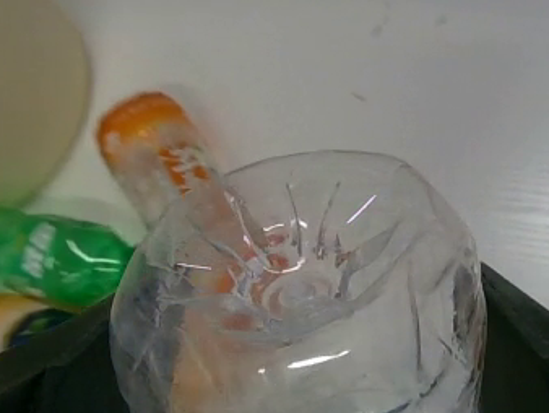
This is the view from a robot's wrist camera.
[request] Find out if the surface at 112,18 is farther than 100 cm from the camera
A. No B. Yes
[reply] A
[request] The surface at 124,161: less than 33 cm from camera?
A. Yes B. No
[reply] B
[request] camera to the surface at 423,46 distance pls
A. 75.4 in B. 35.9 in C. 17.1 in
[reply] C
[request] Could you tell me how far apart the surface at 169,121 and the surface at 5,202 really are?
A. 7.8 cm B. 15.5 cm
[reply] B
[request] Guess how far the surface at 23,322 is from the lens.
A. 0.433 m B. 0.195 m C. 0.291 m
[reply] A
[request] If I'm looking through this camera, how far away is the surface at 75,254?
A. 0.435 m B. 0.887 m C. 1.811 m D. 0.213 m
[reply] A
